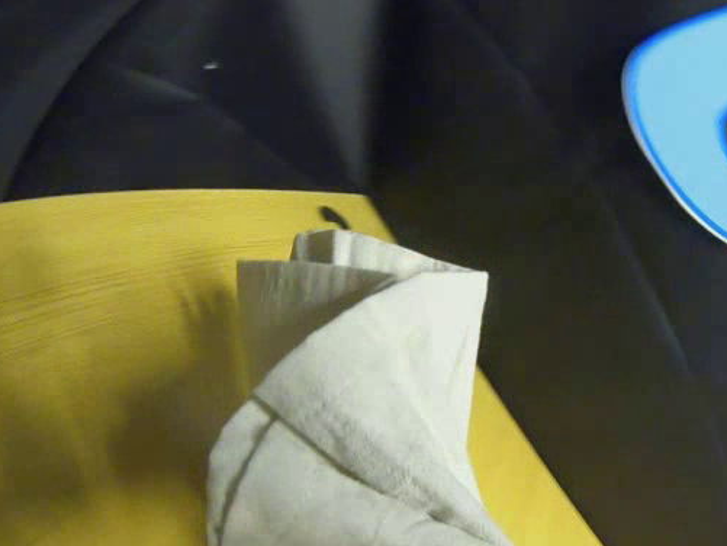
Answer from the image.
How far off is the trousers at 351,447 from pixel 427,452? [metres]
Just about 0.022m.

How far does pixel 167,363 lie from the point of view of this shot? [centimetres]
29.4cm, roughly.

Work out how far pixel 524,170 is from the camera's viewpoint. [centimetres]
That's 49.1cm.

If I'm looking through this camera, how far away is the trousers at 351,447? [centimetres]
11.3cm or so.

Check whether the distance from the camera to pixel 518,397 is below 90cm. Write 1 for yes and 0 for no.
1

